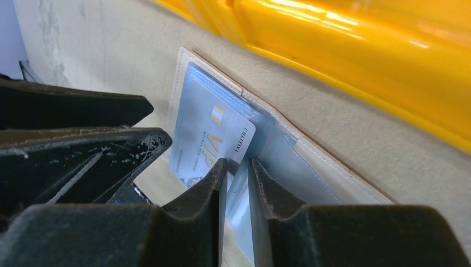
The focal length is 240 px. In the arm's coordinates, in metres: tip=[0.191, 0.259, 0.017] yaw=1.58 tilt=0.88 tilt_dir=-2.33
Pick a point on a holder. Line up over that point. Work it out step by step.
Holder: at (333, 172)
Where the gripper would land: (237, 162)
Offset right in the picture ~ 0.056 m
Offset up in the picture ~ 0.006 m, after correcting for the viewing angle (in raw pixels, the point is below the landing spot)
Picture right, in the arm's axes = (cos(yaw), sin(yaw)) = (cos(1.58), sin(1.58)) = (-0.009, 1.000)
Picture up, in the arm's axes = (-sin(yaw), cos(yaw)) = (-1.000, -0.009)
Move = offset right * picture right + offset up * picture up = 0.056 * (-0.009, 1.000) + 0.006 * (-1.000, -0.009) = (-0.007, 0.056) m
Goal = tip + move = (0.191, 0.259) + (-0.007, 0.056) = (0.184, 0.315) m
Distance to move = sqrt((-0.007)**2 + 0.056**2) = 0.056 m
Already lined up (within 0.02 m)? 0.056 >= 0.02, so no
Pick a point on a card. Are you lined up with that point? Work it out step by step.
Card: at (208, 139)
Where the gripper would land: (237, 162)
Offset right in the picture ~ -0.025 m
Offset up in the picture ~ 0.009 m
Picture right, in the arm's axes = (cos(yaw), sin(yaw)) = (cos(1.58), sin(1.58)) = (-0.009, 1.000)
Picture up, in the arm's axes = (-sin(yaw), cos(yaw)) = (-1.000, -0.009)
Move = offset right * picture right + offset up * picture up = -0.025 * (-0.009, 1.000) + 0.009 * (-1.000, -0.009) = (-0.009, -0.025) m
Goal = tip + move = (0.191, 0.259) + (-0.009, -0.025) = (0.182, 0.234) m
Distance to move = sqrt((-0.009)**2 + (-0.025)**2) = 0.027 m
Lined up (within 0.02 m)? 0.027 >= 0.02, so no
